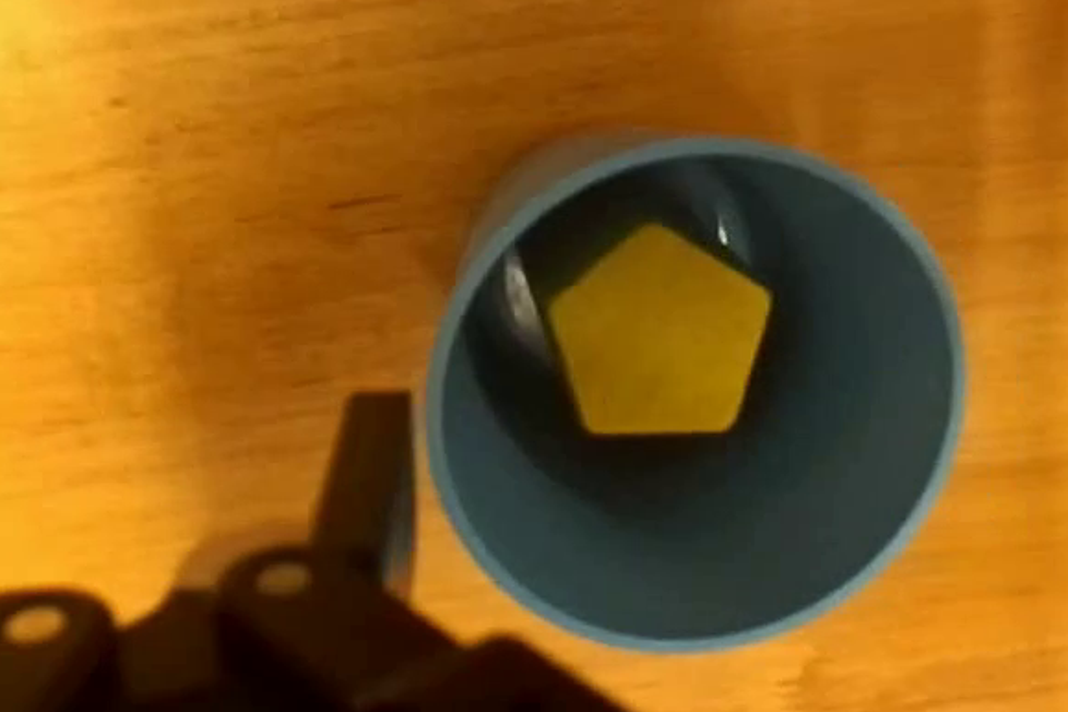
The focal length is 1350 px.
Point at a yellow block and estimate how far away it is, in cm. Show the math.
Position in the image: (655, 318)
Edges: (548, 306), (751, 365)
Apparent span = √((751 − 548)² + (365 − 306)²) = 211 px
Actual span ≈ 3.7 cm
Depth = focal length × actual span ÷ apparent span = 1350 × 3.7 ÷ 211 = 23.7 cm
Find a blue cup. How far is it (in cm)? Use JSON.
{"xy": [679, 545], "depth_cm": 21.5}
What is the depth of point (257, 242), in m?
0.264
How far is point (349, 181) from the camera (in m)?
0.262
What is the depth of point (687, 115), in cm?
26.4
